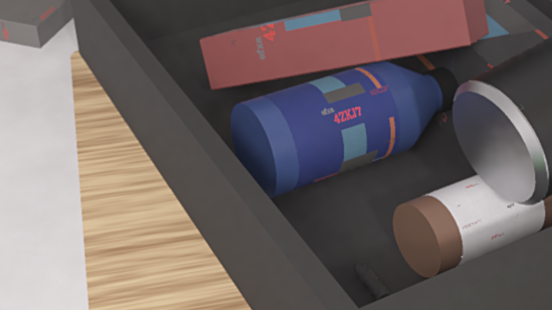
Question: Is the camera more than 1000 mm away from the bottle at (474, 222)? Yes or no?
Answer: No.

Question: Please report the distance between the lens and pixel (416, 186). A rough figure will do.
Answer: That's 531 mm.

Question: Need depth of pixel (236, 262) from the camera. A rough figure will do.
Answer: Approximately 452 mm.

